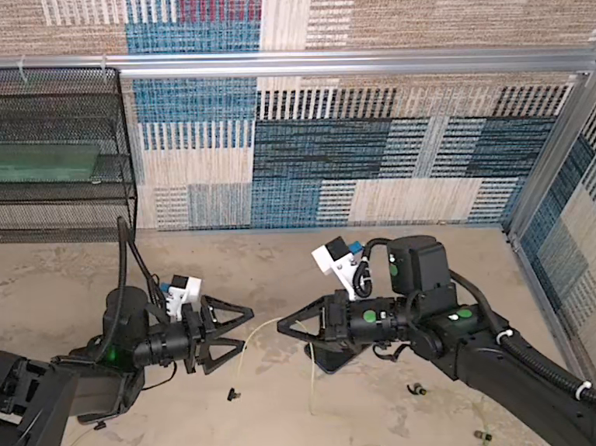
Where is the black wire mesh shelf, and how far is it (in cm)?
(36, 150), 109.1 cm
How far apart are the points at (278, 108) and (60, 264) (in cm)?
52.2
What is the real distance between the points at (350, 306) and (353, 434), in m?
0.301
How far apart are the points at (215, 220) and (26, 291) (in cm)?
41.3
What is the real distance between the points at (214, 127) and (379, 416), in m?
0.587
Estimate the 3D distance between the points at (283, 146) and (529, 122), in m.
0.453
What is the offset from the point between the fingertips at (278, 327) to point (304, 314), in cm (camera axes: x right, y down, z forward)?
3.1, -1.9, -2.1
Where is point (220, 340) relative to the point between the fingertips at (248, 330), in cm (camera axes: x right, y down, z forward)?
-4.2, 1.8, 3.3
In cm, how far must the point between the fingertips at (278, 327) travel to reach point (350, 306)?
10.4
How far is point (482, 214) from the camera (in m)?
1.255
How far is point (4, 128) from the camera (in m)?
1.081
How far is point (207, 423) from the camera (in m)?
0.965
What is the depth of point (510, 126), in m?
1.089
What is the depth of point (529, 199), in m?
1.201
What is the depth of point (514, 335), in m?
0.602
